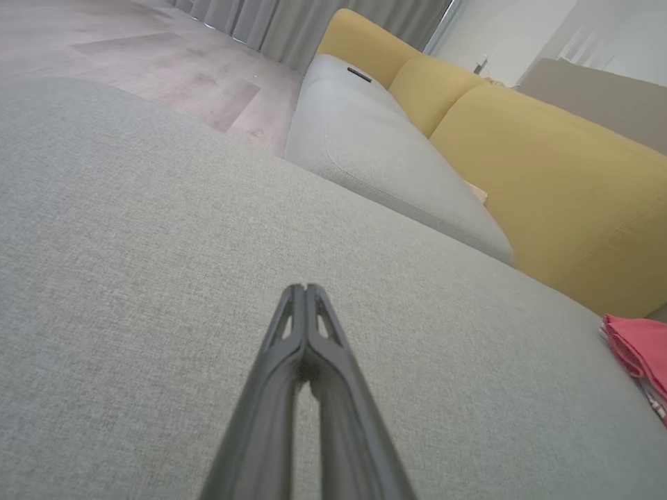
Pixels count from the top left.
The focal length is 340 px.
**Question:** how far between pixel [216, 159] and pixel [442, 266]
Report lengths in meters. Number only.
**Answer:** 0.286

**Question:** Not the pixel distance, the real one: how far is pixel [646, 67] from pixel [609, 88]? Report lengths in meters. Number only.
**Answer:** 0.410

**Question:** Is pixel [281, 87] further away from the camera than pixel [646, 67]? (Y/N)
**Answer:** Y

